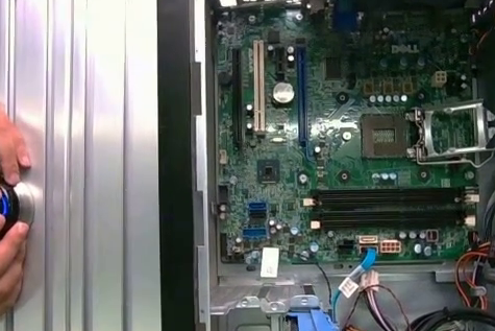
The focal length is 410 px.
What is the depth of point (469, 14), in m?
0.389
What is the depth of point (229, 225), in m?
0.391
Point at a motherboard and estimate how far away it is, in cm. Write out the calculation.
Pixel: (329, 174)
Edges: (346, 16), (346, 261)
Apparent span = 261 - 16 = 245 px
Physical span ≈ 22.9 cm
Depth = focal length × physical span / apparent span = 410 × 22.9 / 245 = 38.3 cm
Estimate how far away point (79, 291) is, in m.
0.412
